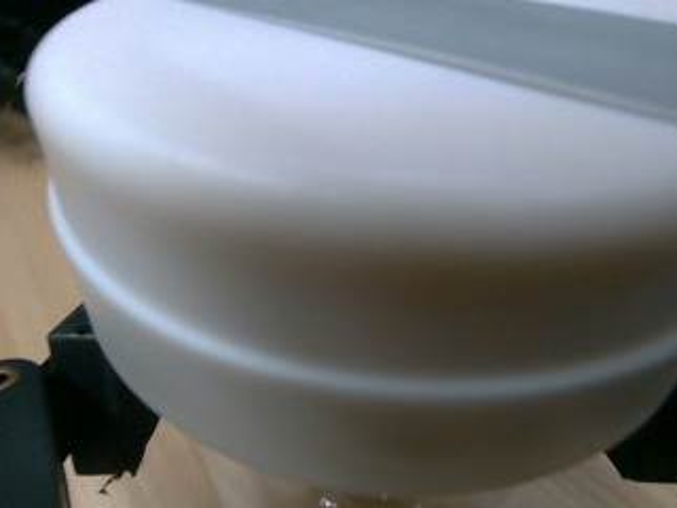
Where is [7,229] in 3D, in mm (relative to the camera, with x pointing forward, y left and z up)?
(209, 159, 12)

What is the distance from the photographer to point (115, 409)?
0.072 m

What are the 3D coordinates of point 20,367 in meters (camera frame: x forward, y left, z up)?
(0.067, 0.048, -0.017)

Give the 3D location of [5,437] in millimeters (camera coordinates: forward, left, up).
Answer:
(54, 41, -23)

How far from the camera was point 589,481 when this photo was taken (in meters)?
0.127

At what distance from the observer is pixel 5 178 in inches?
9.53

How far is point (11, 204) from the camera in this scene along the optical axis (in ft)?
0.736

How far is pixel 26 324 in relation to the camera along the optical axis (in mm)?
167

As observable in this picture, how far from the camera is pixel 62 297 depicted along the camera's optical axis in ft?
0.582

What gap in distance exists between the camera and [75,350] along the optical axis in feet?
0.232

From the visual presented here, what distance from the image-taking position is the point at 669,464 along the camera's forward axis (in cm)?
8.0

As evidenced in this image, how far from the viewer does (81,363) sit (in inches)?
2.80
